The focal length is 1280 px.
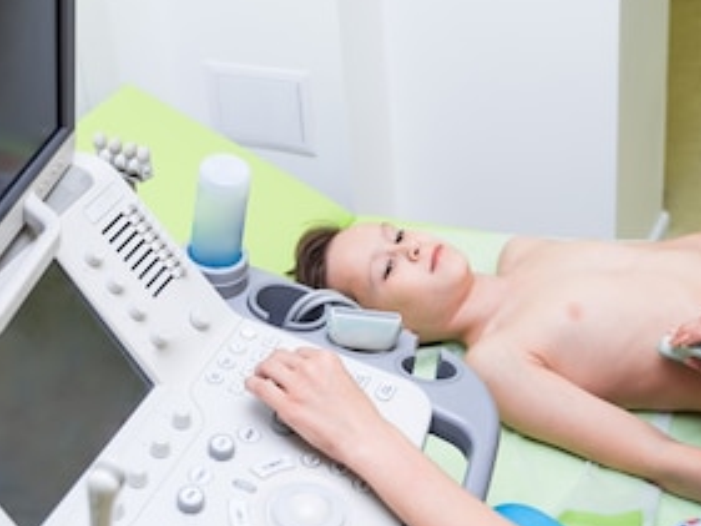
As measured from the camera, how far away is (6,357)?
44.9 inches

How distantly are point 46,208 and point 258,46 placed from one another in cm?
120

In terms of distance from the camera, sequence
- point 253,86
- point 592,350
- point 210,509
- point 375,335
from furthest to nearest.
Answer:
point 253,86 > point 592,350 > point 375,335 > point 210,509

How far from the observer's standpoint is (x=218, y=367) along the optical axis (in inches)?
51.0

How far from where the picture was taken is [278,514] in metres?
1.12

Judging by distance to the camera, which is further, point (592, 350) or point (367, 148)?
point (367, 148)

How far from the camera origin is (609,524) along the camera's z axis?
5.22ft

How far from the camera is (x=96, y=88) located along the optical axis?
2258 mm

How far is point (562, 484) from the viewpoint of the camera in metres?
1.66

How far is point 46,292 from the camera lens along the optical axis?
1.20 m

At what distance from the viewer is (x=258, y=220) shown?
204cm

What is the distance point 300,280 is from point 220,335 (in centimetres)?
60

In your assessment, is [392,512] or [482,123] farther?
[482,123]

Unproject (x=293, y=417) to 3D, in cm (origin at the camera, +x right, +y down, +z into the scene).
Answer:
(-5, 14, 119)

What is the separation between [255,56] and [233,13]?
3.5 inches

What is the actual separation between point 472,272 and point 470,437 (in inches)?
28.1

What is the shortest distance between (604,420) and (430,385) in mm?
418

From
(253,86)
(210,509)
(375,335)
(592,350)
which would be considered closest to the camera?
(210,509)

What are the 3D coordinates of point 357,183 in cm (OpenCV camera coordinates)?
(1, -15, 241)

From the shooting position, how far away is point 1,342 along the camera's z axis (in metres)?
1.14

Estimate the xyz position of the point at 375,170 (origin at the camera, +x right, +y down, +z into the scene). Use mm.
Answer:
(48, -180, 2494)

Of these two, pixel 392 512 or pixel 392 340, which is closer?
pixel 392 512

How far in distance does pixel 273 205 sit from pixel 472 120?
547 millimetres
